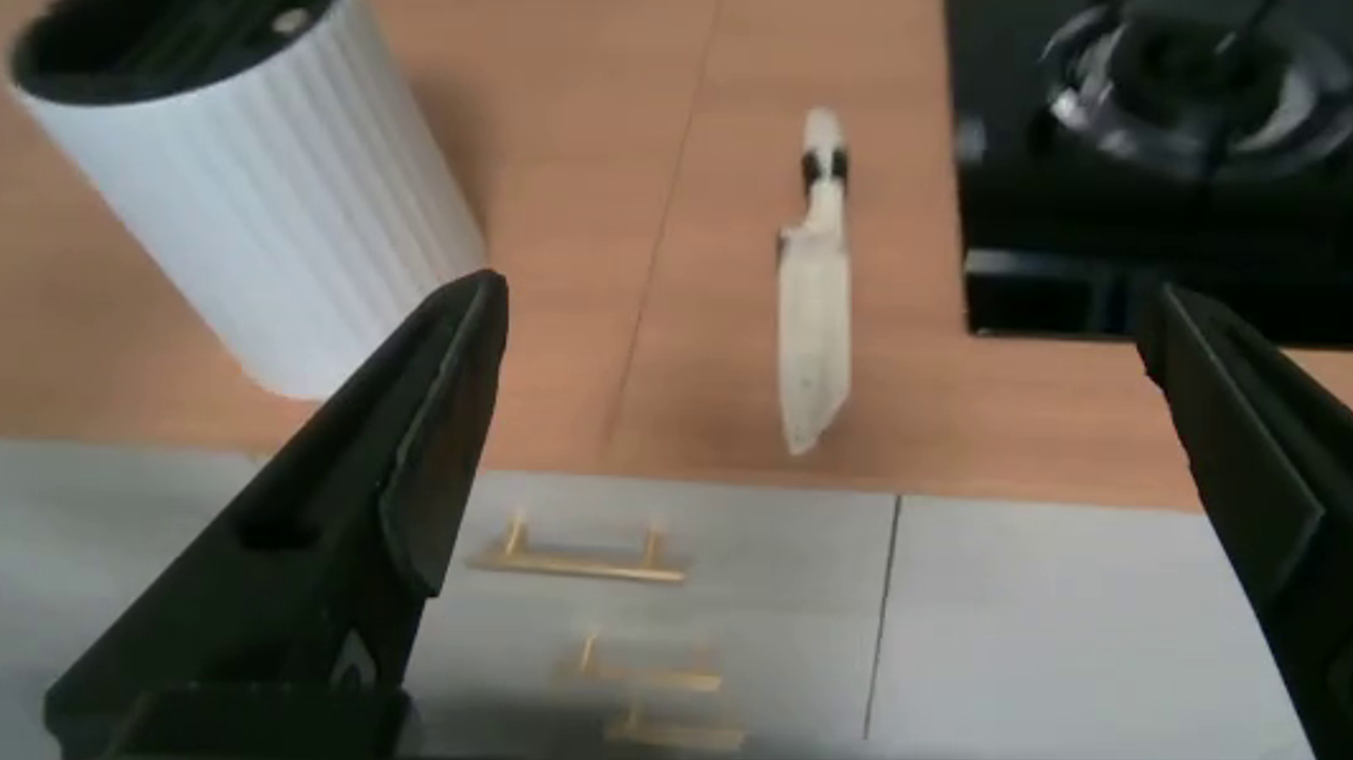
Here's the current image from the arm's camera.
depth of the knife
approximately 48.1 cm
depth of the holder
approximately 34.4 cm
Does a 2 cm opening suffice to grasp the knife across its width?
no
How far do you reckon the holder is from the knife?
approximately 28.9 cm
